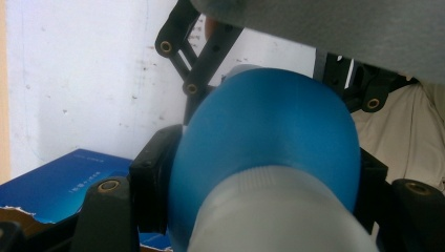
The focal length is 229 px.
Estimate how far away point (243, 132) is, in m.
0.07
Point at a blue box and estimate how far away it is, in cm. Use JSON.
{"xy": [57, 178], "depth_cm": 28.1}
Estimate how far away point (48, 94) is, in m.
0.35
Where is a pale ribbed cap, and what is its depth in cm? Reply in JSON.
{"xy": [273, 210], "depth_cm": 4.7}
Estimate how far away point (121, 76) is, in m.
0.34
